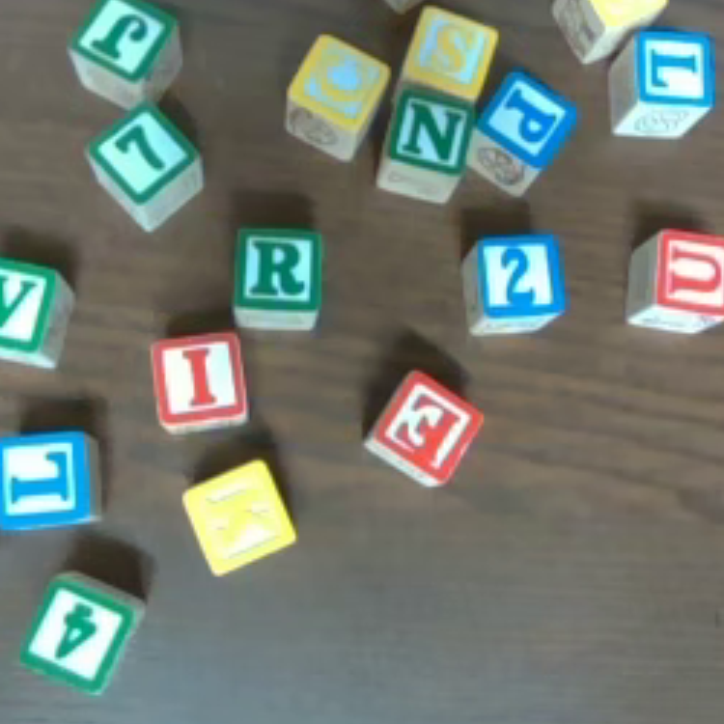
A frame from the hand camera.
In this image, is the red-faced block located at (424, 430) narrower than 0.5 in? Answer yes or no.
no
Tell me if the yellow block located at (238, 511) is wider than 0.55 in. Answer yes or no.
yes
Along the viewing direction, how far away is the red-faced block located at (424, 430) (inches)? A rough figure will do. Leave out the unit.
13
